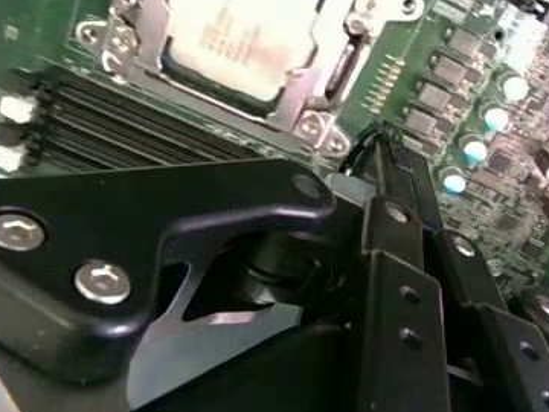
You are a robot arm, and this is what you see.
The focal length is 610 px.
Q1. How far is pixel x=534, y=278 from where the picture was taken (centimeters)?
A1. 24.4 centimeters.

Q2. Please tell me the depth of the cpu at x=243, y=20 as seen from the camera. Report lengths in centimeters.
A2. 20.1 centimeters.

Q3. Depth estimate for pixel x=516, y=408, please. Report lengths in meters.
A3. 0.080 meters.

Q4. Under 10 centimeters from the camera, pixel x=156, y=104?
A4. No.

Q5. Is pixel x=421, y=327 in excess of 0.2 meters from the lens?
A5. No.

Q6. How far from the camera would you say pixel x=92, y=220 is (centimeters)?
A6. 8.5 centimeters.

